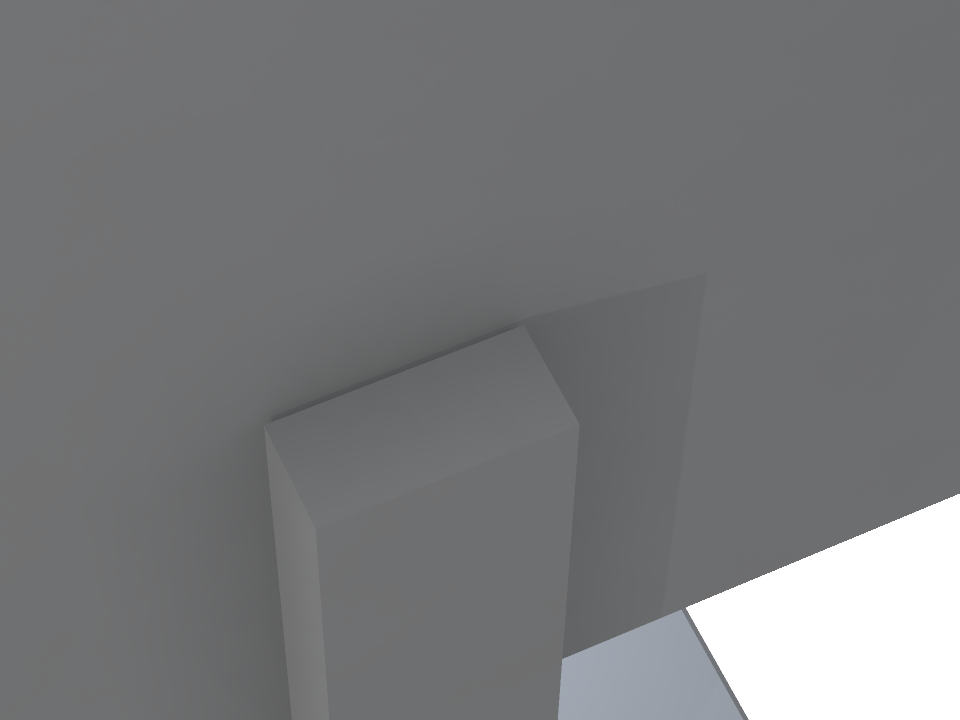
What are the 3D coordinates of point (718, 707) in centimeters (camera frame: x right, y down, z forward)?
(6.7, 9.7, 84.8)

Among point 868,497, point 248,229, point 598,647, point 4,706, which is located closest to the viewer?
point 248,229

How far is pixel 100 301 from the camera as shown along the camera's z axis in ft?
1.726

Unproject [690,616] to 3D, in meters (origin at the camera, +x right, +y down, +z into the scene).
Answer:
(0.060, 0.073, 0.865)

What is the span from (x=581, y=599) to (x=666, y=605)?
0.032 metres

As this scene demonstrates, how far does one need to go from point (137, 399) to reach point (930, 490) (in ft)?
0.853

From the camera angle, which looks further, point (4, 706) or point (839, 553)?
point (839, 553)

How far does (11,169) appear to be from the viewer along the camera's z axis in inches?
19.12

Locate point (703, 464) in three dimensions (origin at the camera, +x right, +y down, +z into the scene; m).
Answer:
(0.050, 0.023, 0.681)

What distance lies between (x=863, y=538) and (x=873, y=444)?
181mm

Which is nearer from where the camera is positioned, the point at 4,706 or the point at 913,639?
the point at 4,706

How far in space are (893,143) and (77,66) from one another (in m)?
0.195

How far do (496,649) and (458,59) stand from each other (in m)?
0.173

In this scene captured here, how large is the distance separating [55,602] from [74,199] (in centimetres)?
12.9

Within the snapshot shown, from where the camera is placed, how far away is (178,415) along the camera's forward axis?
0.567m

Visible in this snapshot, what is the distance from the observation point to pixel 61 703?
2.092 ft

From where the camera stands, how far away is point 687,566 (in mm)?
721

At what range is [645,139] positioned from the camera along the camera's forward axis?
1.843 feet

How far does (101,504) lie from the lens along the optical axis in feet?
1.904

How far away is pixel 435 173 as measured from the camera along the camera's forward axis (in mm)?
540

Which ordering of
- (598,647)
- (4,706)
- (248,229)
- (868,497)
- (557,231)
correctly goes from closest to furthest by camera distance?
1. (248,229)
2. (557,231)
3. (4,706)
4. (868,497)
5. (598,647)

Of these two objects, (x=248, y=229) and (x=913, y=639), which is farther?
(x=913, y=639)

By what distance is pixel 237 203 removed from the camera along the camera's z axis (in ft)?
1.708
